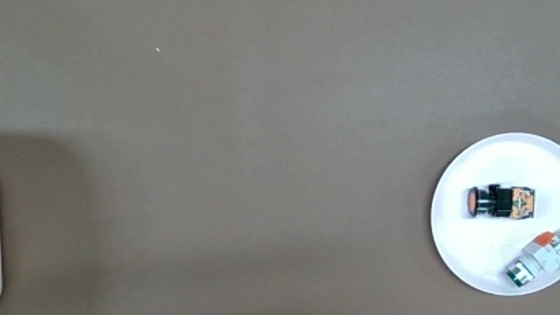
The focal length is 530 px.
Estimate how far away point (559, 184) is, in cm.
60.3
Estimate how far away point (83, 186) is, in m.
0.617
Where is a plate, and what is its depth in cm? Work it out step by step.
Position in the image: (477, 246)
Endpoints: (512, 132), (512, 295)
Apparent size = 295 − 132 = 163 px
Actual size ≈ 18.5 cm
Depth = focal length × actual size / apparent size = 530 × 18.5 / 163 = 60.2 cm
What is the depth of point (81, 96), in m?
0.603
